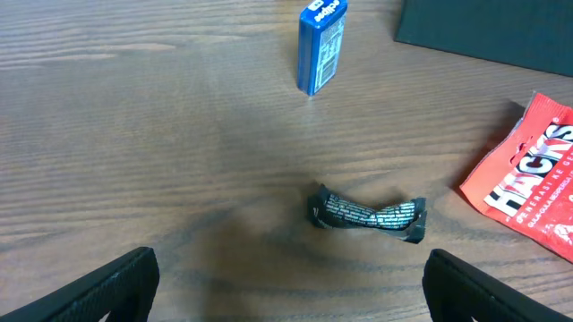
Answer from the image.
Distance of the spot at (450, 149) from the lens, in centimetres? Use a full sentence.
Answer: The spot at (450, 149) appears at a camera distance of 24.4 centimetres.
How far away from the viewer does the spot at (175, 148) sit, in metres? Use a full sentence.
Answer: Relative to the camera, the spot at (175, 148) sits at a depth of 0.247 metres.
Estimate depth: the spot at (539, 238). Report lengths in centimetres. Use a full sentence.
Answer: In camera coordinates, the spot at (539, 238) has a depth of 19.8 centimetres.
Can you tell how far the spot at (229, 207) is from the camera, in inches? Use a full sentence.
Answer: The z-distance from the camera to the spot at (229, 207) is 8.8 inches.
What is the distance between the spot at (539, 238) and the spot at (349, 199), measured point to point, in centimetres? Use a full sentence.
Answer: The Euclidean distance from the spot at (539, 238) to the spot at (349, 199) measures 13.1 centimetres.
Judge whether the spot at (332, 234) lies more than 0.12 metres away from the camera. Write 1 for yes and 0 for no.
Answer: 1
